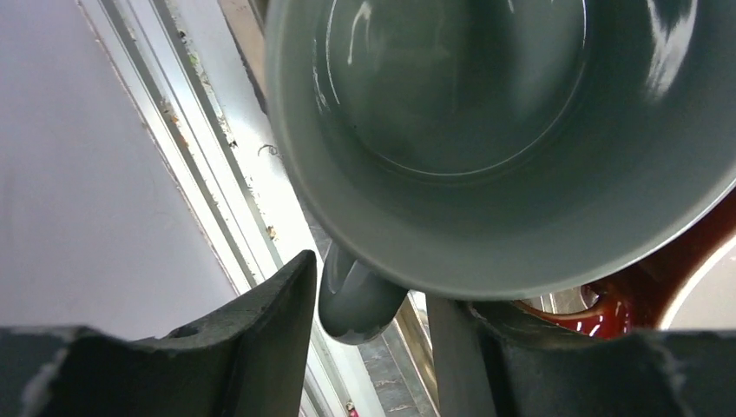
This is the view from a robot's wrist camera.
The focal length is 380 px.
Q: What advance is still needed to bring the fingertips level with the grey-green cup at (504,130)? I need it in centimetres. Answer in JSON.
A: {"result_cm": 0.7}
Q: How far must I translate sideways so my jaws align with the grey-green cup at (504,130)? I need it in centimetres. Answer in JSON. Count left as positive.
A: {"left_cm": -4.1}
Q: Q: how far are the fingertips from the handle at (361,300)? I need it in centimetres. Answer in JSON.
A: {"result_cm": 4.8}
